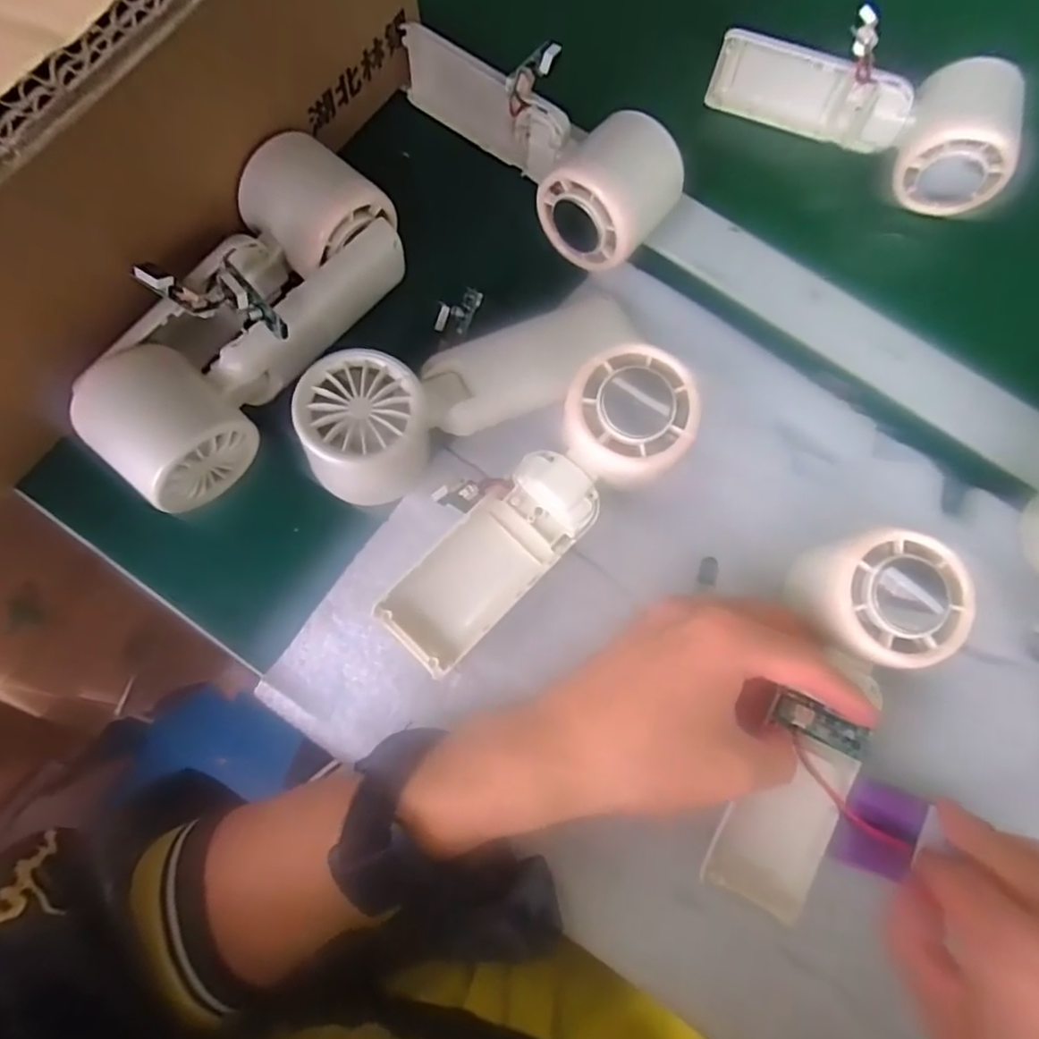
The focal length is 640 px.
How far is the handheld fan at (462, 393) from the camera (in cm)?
30.7
